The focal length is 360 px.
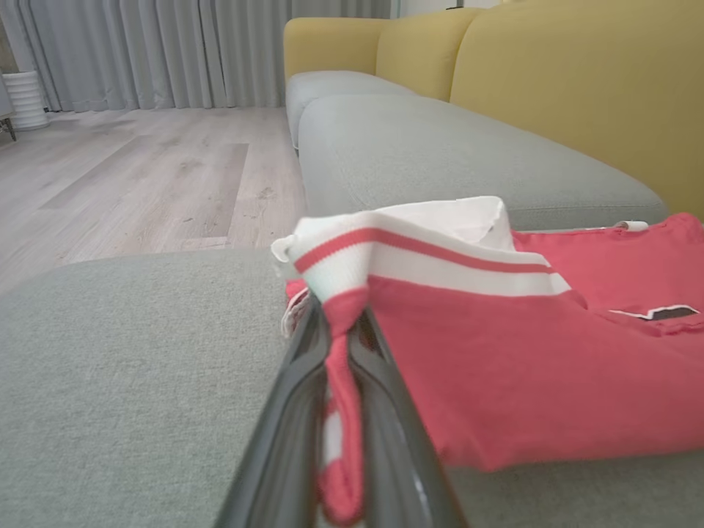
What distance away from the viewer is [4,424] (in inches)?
6.53

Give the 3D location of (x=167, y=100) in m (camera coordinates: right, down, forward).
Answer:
(-1.628, -1.451, 3.119)

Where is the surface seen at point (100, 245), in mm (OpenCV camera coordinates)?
(-772, -59, 1060)

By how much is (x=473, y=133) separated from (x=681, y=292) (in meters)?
0.621

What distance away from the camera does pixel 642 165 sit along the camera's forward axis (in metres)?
0.697

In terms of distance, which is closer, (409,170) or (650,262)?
(650,262)

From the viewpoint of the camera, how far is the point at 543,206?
1.789ft

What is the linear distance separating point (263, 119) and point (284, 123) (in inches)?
9.50

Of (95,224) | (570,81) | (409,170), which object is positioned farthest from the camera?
(95,224)

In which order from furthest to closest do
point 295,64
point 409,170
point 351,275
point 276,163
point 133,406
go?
point 295,64
point 276,163
point 409,170
point 133,406
point 351,275

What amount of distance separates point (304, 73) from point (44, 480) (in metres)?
2.579

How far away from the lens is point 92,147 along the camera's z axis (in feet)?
6.567

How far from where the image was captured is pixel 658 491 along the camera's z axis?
0.144 m

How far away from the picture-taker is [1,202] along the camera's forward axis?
131.3 centimetres

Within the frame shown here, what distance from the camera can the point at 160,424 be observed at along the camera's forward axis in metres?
0.167

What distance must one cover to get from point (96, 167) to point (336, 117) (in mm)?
1384

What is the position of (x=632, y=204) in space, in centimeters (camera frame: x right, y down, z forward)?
(44.8, -9.6, 58.0)

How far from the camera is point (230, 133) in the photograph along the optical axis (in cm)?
235.8

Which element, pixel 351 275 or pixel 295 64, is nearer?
pixel 351 275

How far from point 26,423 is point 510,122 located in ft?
4.084

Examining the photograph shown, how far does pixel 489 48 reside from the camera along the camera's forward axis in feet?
3.964

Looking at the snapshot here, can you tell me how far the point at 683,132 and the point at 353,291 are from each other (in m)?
0.822

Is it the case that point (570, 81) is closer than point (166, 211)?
Yes
